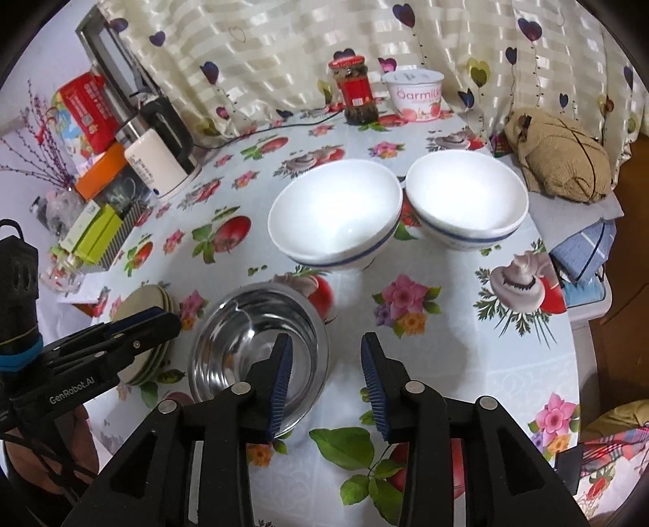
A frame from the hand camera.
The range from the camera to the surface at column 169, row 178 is 0.476 metres.
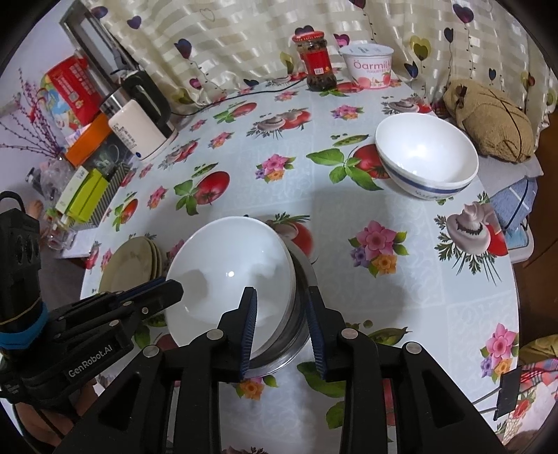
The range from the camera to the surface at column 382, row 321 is 0.156 metres.
